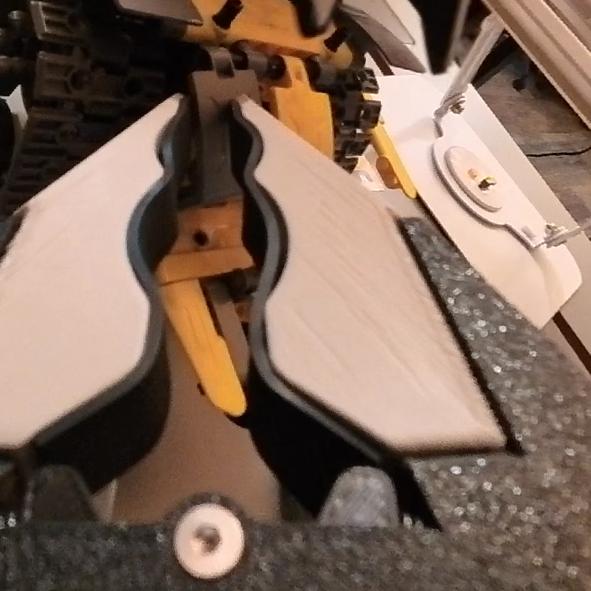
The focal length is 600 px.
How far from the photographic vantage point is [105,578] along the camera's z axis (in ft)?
0.179

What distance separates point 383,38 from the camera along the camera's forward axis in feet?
1.801

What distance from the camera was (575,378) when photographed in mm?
80

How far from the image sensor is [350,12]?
499 mm

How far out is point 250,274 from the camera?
17.9cm

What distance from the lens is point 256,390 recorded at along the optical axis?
7.9cm

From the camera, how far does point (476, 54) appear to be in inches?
17.54
